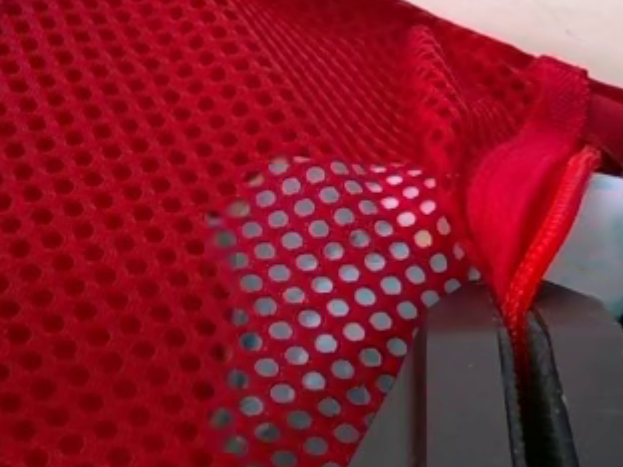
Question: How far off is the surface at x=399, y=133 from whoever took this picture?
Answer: 132 mm

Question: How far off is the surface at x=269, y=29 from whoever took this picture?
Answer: 151 mm

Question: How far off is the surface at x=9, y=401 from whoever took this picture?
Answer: 106 mm

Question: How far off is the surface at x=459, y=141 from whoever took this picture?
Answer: 121 mm

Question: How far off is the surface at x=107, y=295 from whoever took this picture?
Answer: 111 mm

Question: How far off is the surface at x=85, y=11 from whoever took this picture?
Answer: 142 mm

